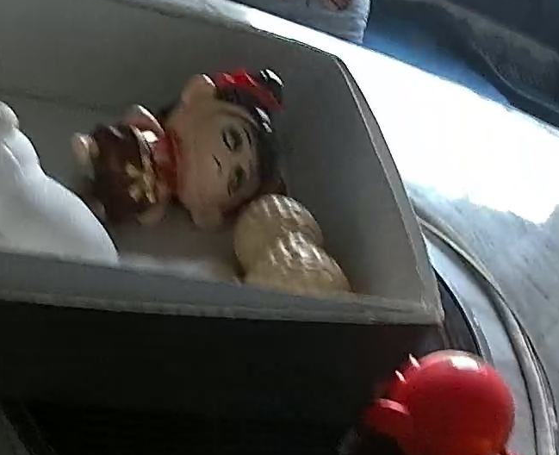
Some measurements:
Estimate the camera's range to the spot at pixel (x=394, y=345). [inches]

8.1 inches

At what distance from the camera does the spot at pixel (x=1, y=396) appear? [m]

0.192 metres

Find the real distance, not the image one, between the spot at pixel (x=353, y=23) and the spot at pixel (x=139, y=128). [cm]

131.1 centimetres

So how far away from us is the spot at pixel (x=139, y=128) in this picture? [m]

0.264 metres

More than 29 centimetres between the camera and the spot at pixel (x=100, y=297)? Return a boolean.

false

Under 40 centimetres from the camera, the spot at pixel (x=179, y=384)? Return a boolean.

true

